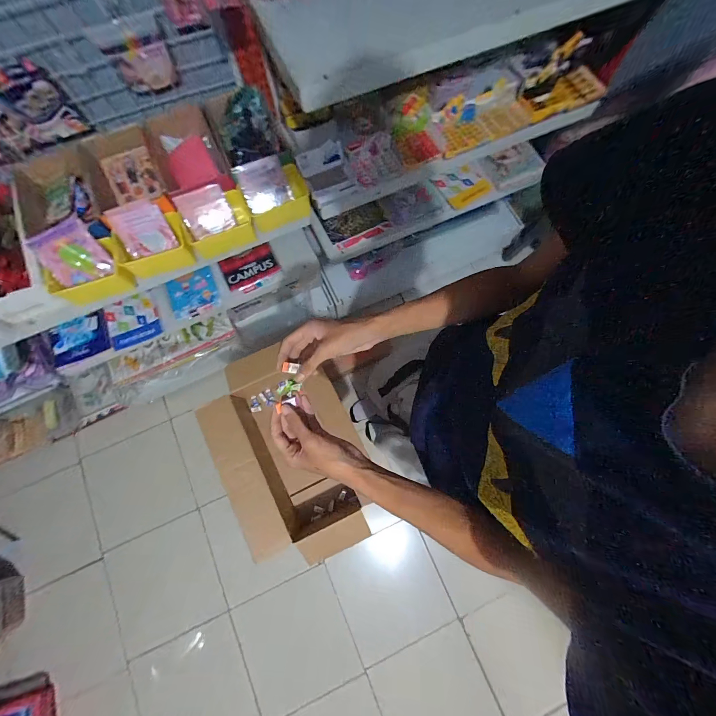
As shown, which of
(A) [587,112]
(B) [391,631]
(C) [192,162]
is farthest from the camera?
(B) [391,631]

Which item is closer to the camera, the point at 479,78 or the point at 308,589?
the point at 479,78

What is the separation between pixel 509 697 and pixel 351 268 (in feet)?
5.88

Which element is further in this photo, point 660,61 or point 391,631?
point 391,631

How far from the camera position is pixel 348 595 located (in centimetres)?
132.8

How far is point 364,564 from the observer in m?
1.42

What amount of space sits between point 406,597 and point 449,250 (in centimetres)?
156.4

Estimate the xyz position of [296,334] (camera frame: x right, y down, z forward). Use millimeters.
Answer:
(-89, -33, 451)

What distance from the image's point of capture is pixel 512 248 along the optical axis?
1.56 m

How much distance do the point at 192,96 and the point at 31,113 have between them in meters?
0.34

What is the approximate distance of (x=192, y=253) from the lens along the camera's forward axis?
76.0 centimetres

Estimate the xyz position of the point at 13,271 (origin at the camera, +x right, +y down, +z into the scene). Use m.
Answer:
(-0.791, -0.199, 0.719)

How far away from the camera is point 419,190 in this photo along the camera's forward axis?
1112 millimetres

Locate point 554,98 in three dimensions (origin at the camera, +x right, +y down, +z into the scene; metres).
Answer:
(0.581, -0.767, 0.927)

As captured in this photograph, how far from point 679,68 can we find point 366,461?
145.9 cm

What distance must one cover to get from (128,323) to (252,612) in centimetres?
118.0

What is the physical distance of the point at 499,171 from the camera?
115.0 centimetres

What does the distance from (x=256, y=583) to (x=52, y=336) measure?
3.811 feet

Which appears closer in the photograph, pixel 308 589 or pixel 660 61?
pixel 660 61

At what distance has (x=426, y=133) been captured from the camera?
0.87 metres

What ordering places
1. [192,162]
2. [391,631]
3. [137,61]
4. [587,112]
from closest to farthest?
1. [137,61]
2. [192,162]
3. [587,112]
4. [391,631]

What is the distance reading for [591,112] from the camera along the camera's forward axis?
0.99 metres

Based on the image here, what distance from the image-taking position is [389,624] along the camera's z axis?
51.82 inches
